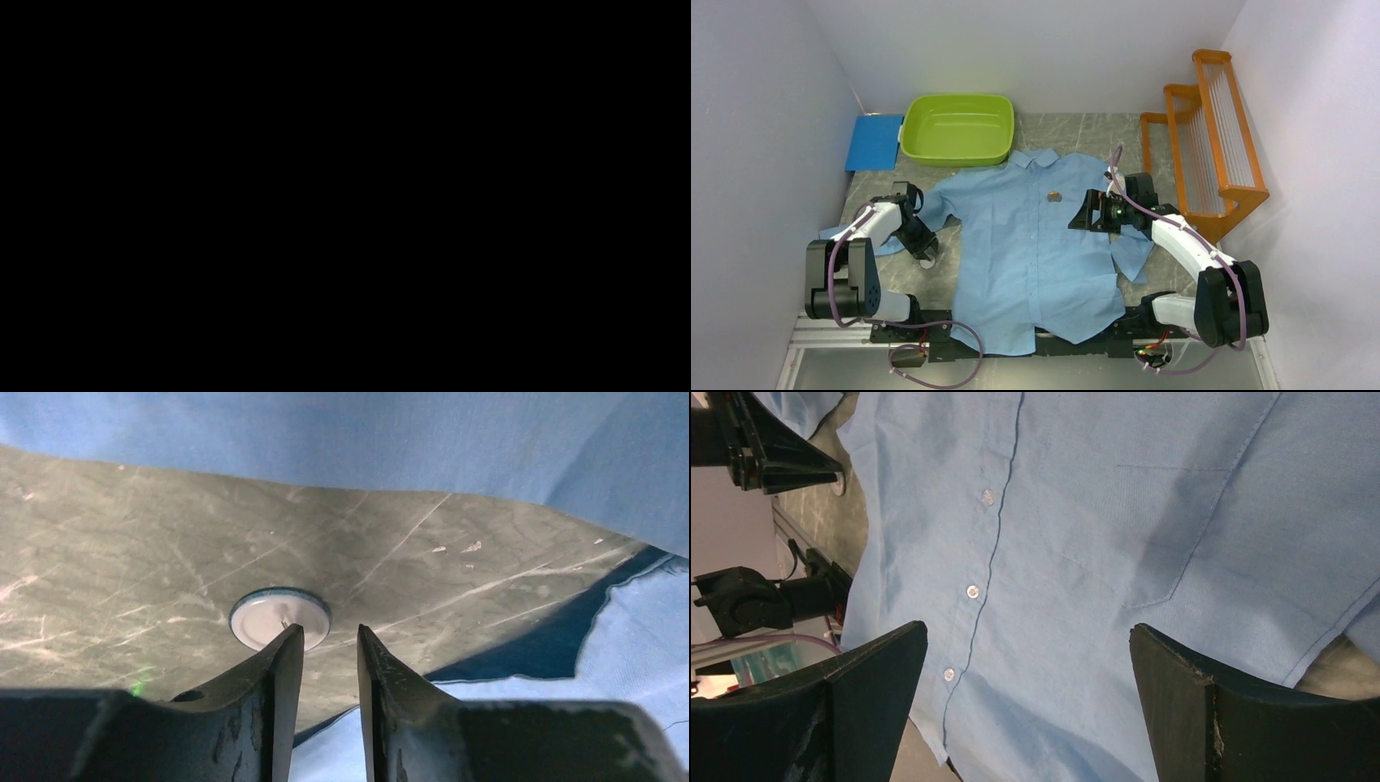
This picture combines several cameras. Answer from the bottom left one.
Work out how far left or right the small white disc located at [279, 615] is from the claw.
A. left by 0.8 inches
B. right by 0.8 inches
A. left by 0.8 inches
